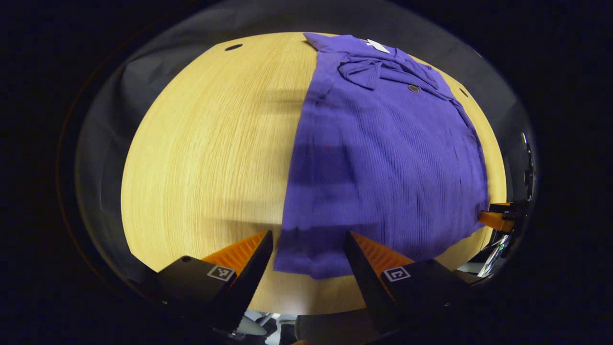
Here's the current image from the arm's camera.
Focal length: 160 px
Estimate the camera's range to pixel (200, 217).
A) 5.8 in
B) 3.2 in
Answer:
A
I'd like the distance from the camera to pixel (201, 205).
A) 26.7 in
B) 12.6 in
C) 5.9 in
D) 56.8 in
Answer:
C
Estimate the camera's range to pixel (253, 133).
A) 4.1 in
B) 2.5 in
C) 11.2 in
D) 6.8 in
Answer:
D
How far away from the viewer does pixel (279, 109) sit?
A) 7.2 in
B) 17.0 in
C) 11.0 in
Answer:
A
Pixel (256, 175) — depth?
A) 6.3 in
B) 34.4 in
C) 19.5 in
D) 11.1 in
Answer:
A
